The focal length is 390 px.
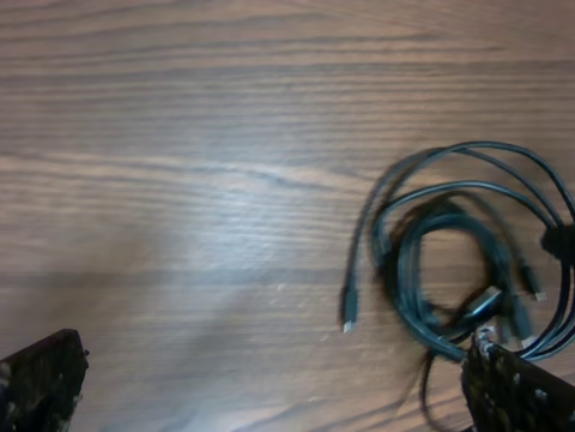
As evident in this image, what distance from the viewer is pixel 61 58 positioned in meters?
0.24

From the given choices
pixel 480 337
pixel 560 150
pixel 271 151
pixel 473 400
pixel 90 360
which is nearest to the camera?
pixel 473 400

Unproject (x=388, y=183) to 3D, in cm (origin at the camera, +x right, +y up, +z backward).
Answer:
(7.7, 2.5, -29.8)

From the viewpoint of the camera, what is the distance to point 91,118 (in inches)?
9.38

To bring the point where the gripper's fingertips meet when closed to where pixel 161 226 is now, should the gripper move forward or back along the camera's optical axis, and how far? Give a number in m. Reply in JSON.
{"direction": "forward", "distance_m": 0.150}

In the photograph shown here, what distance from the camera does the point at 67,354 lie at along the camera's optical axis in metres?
0.09

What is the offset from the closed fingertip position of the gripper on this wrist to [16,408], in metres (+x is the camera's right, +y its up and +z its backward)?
(-0.048, -0.002, 0.024)

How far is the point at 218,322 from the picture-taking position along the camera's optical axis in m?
0.25

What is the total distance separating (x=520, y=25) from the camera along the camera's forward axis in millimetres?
355

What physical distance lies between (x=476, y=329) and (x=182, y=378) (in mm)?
225

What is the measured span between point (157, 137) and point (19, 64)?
90 mm

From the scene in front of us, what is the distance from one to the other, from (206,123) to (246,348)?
152mm

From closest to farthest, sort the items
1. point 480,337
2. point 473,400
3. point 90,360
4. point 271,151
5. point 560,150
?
point 473,400 < point 90,360 < point 271,151 < point 480,337 < point 560,150

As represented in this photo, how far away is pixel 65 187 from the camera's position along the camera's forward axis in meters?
0.23

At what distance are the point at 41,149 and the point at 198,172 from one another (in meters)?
0.09

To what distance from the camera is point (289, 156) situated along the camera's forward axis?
27.6 centimetres

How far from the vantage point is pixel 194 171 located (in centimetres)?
25.5

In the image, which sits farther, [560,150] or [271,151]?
[560,150]

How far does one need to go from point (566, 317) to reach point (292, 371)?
0.24 m

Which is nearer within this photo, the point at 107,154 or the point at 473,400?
the point at 473,400

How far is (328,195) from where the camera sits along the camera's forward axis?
0.28 meters

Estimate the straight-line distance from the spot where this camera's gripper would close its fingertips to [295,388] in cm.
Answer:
18.7

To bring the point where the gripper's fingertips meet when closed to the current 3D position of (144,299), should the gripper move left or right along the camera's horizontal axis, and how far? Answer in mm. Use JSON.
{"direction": "left", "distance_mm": 86}

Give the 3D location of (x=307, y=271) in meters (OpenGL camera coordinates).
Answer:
(0.014, -0.039, -0.273)

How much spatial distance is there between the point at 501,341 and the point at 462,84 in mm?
214

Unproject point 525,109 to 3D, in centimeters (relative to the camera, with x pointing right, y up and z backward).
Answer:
(21.1, 9.4, -34.7)

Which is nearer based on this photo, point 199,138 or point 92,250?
point 92,250
